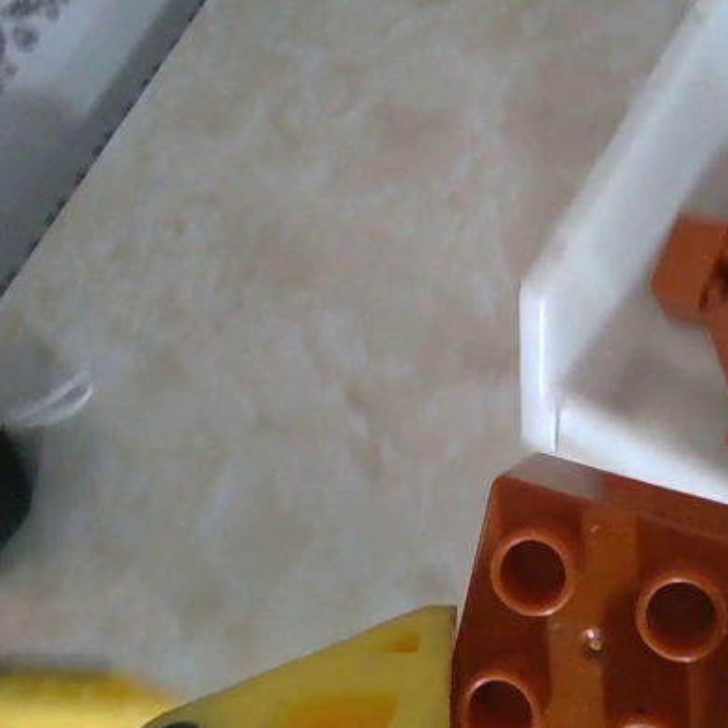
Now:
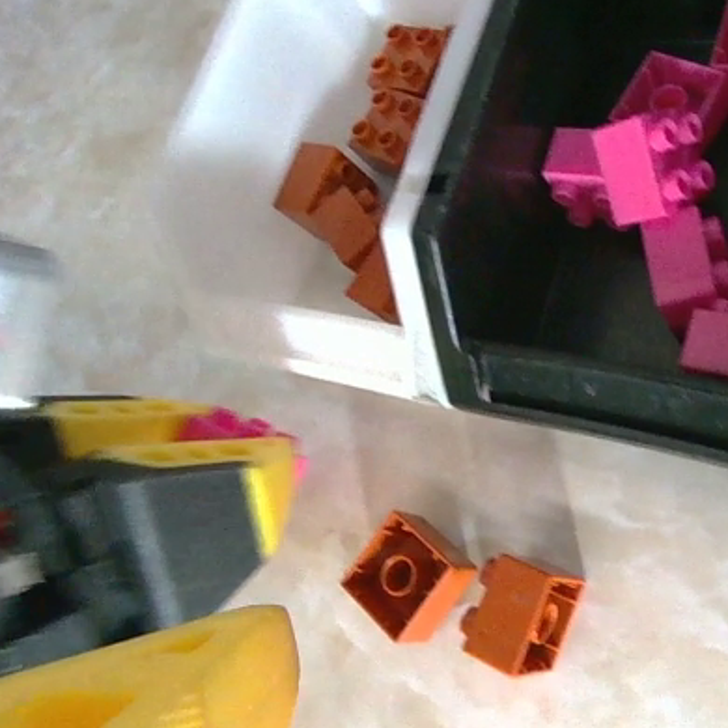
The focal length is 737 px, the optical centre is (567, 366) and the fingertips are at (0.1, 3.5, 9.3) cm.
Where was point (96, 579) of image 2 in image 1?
out of view
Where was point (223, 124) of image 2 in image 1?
[626, 188]
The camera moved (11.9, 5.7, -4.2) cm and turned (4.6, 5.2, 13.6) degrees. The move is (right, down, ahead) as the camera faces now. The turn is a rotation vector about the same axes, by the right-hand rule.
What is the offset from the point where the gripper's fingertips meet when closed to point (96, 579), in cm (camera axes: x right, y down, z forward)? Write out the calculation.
In image 1: out of view, so can't triangulate
Estimated depth: about 19.1 cm
Right of the camera: about -12.4 cm
Down from the camera: about 5.6 cm
From the fingertips = (right, down, depth) - fingertips = (-12.4, 5.6, 19.1) - (0.1, 3.5, 9.3) = (-12.5, 2.1, 9.8) cm
Would closing now pinch that exact spot? no
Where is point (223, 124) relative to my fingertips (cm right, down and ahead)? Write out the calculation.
In image 1: (626, 188)
Lens distortion: small
With the camera's turn undone = (626, 188) rotated by (-4.6, -5.2, -13.6) degrees = (523, 248)
Disparity in x = 523 - 223 = 300 px
Pixels from centre = 523 - 567 = -44 px
Depth = (focal length * move right - pixels from centre * move ahead) / disparity = (737 * 11.9 - (-44) * (-4.2)) / 300 = (8770.3 - 184.8) / 300 = 8585.5 / 300 = 28.6 cm
Right of the camera: about -13.5 cm
Down from the camera: about -9.5 cm
From the fingertips = (right, down, depth) - fingertips = (-13.5, -9.5, 28.6) - (0.1, 3.5, 9.3) = (-13.6, -13.0, 19.3) cm
Would closing now pinch that exact spot? no
